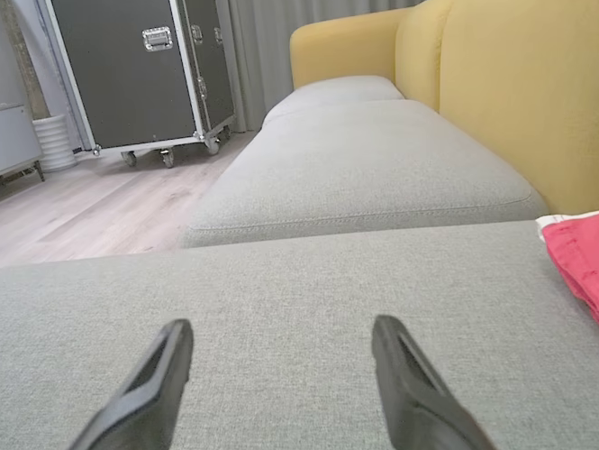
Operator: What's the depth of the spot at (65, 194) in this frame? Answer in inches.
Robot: 100.2 in
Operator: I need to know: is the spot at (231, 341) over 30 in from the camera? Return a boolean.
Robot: false
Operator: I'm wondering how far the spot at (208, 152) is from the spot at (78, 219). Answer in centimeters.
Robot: 123.5 cm
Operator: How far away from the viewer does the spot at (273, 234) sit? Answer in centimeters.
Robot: 66.4 cm
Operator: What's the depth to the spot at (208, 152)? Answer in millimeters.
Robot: 3098 mm
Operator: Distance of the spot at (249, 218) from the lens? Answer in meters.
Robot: 0.677 m
